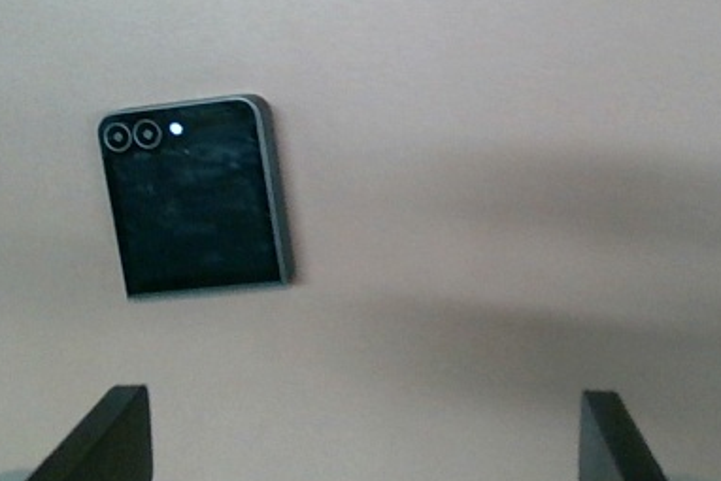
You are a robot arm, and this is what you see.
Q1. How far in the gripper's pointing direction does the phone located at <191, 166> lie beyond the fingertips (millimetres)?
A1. About 154 mm.

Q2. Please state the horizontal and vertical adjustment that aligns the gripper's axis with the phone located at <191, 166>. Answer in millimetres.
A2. 86 mm to the left, 32 mm up.

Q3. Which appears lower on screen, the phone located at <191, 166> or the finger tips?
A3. The finger tips.

